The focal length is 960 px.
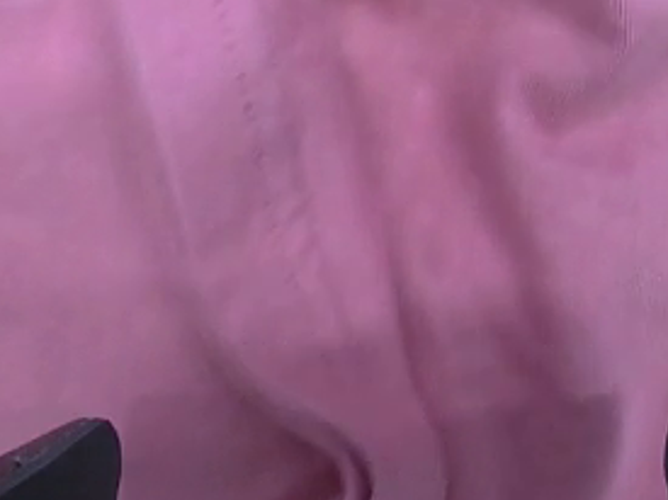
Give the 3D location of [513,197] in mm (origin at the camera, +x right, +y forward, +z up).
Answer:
(31, 163, 9)

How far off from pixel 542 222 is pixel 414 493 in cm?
5.4

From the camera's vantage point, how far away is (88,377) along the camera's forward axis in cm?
16.9

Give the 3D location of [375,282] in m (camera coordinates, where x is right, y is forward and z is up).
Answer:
(0.007, 0.166, -0.006)

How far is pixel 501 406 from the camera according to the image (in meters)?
0.167

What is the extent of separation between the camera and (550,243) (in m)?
0.163

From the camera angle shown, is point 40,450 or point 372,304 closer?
point 40,450

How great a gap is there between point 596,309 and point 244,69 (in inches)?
2.84

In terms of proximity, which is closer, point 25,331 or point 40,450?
point 40,450

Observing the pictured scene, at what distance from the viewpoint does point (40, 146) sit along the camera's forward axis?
0.169m

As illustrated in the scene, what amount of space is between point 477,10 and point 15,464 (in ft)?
0.344

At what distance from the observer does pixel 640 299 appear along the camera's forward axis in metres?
0.166

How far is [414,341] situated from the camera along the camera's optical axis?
0.547 feet

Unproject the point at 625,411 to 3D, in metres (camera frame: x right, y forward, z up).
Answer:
(0.052, 0.166, -0.029)

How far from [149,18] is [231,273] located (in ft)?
0.142

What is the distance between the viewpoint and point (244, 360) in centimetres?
16.4

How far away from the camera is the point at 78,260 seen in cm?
16.8

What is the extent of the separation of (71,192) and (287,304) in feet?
0.135

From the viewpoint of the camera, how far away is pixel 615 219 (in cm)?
16.5

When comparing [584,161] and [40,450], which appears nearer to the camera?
[40,450]

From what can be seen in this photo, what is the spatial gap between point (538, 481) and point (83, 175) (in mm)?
96
